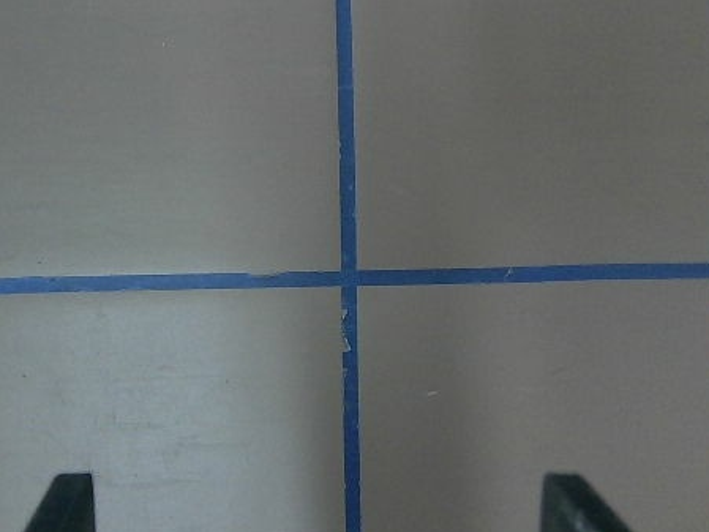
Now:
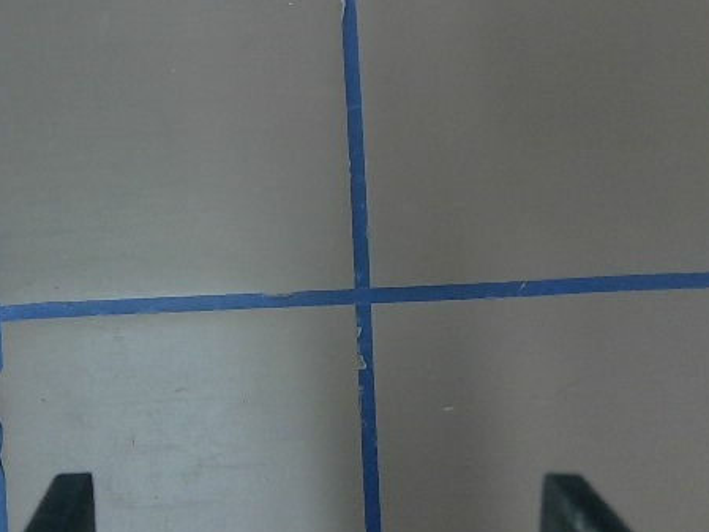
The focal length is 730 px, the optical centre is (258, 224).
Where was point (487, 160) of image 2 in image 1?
[477, 144]
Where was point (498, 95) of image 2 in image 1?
[491, 79]
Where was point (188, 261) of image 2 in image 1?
[174, 238]
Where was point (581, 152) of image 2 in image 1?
[573, 139]
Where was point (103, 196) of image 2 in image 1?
[89, 171]
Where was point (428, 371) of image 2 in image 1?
[412, 355]
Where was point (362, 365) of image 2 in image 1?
[346, 347]
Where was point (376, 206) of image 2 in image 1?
[365, 187]
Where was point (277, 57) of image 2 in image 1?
[268, 34]
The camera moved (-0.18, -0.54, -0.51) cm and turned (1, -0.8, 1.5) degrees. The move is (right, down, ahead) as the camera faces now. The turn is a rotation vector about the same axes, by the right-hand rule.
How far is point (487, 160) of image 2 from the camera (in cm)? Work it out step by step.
Same point in image 1: (477, 144)
Lens distortion: small
With the camera's turn undone = (477, 144) rotated by (-1, 0.8, -1.5) degrees = (486, 151)
Disparity in y = 151 − 160 = -9 px, too small to triangulate
Depth by eye ≈ 46.8 cm
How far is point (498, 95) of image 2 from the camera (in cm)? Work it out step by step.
Same point in image 1: (491, 79)
Lens distortion: small
With the camera's turn undone = (491, 79) rotated by (-1, 0.8, -1.5) degrees = (498, 85)
Disparity in y = 85 − 95 = -10 px
Pixels from centre = 85 − 224 = -139 px
Depth = (focal length × move down − pixels from centre × move ahead) / disparity = (730 × (-0.54) − (-139) × (-0.51)) / (-10) = (-394.2 − 70.89) / (-10) = -465.09 / (-10) = 46.5 cm
